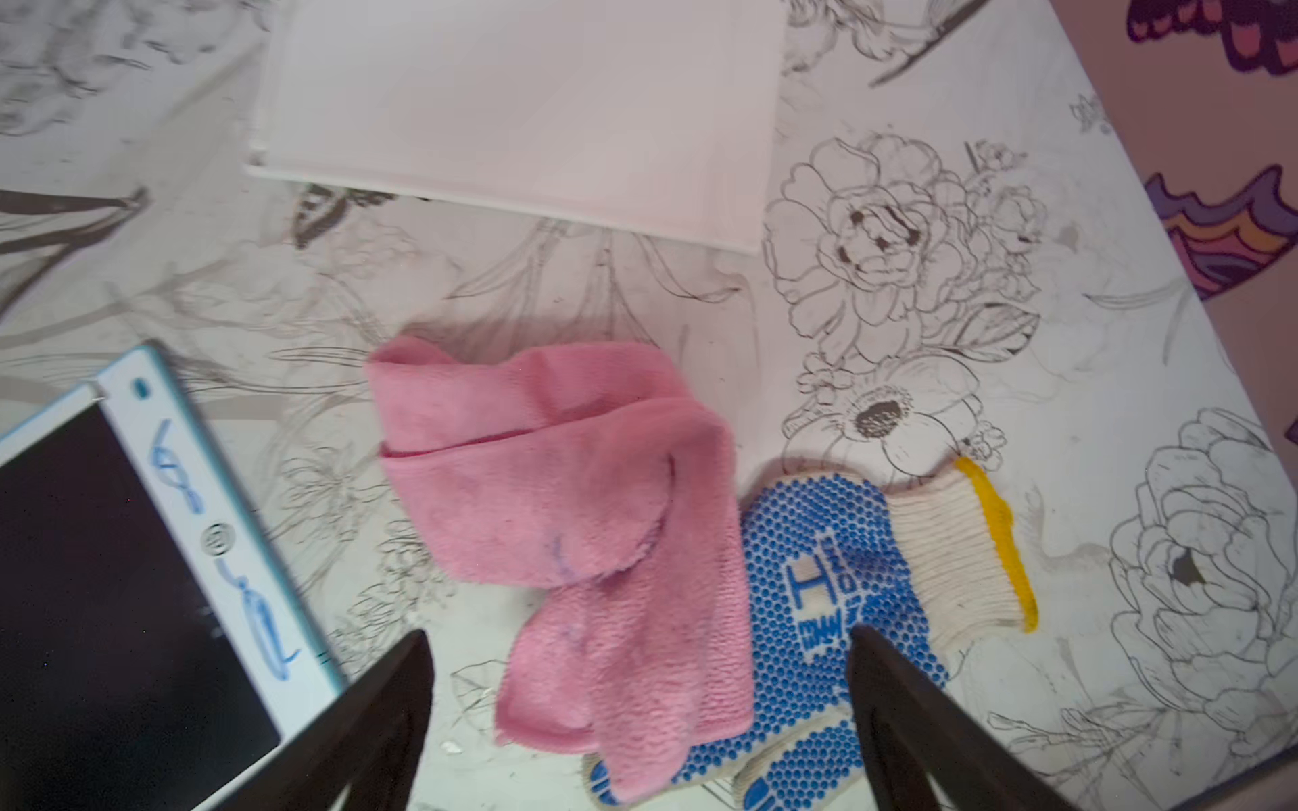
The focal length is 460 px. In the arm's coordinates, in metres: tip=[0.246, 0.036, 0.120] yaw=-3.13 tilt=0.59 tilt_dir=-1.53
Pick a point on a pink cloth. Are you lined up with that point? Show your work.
Pink cloth: pixel (577, 507)
Going straight down, the gripper lands at: (643, 573)
Gap right in the image ≈ -0.026 m
Gap up in the image ≈ 0.021 m
Image right, in the arm's axes = (cos(yaw), sin(yaw)) = (cos(-3.13), sin(-3.13)) = (-1.000, -0.012)
Image up, in the arm's axes = (-sin(yaw), cos(yaw)) = (0.012, -1.000)
Move = gap right · image right + gap up · image up = -0.026 · (-1.000, -0.012) + 0.021 · (0.012, -1.000) = (0.026, -0.021) m
Goal = tip + move = (0.246, 0.036) + (0.026, -0.021) = (0.272, 0.015) m
Length of the move = √(0.026² + (-0.021)²) = 0.033 m
Lined up (within 0.02 m)? 0.033 ≥ 0.02, so no
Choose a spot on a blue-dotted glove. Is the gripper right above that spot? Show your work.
Blue-dotted glove: pixel (828, 583)
Going straight down, the gripper lands at: (643, 573)
Gap right in the image ≈ 0.078 m
Gap up in the image ≈ -0.010 m
Image right, in the arm's axes = (cos(yaw), sin(yaw)) = (cos(-3.13), sin(-3.13)) = (-1.000, -0.012)
Image up, in the arm's axes = (-sin(yaw), cos(yaw)) = (0.012, -1.000)
Move = gap right · image right + gap up · image up = 0.078 · (-1.000, -0.012) + (-0.010) · (0.012, -1.000) = (-0.078, 0.009) m
Goal = tip + move = (0.246, 0.036) + (-0.078, 0.009) = (0.168, 0.045) m
Length of the move = √((-0.078)² + 0.009²) = 0.079 m
Lined up (within 0.02 m)? 0.079 ≥ 0.02, so no
